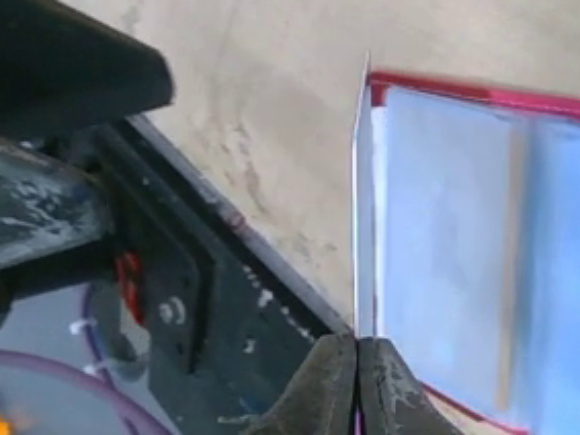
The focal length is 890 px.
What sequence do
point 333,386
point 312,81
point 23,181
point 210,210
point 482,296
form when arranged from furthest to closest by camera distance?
point 210,210, point 312,81, point 482,296, point 23,181, point 333,386

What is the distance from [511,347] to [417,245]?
0.046m

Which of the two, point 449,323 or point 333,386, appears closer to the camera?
point 333,386

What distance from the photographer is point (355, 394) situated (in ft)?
0.367

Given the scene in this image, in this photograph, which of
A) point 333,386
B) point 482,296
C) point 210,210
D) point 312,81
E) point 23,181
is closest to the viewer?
point 333,386

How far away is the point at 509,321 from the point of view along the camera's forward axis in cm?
25.1

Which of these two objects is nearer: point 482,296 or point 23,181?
point 23,181

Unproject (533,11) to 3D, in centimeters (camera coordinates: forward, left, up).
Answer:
(23.0, -6.5, 5.5)

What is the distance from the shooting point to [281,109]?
1.122 ft

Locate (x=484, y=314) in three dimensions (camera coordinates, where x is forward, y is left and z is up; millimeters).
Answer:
(260, -58, -29)

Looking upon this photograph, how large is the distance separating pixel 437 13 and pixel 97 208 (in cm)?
13.0

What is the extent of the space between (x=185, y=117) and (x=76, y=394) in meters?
0.272

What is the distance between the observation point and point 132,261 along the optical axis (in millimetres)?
466

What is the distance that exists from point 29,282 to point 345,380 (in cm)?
35.3

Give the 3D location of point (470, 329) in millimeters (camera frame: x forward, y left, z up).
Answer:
(267, -55, -34)

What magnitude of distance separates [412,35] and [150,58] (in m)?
0.085

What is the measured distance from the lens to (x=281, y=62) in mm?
335

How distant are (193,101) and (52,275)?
0.394ft

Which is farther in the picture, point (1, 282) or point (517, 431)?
point (1, 282)

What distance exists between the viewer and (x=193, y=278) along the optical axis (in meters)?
0.412

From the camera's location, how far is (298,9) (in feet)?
1.045

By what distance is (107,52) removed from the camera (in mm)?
231

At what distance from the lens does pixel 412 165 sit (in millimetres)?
275
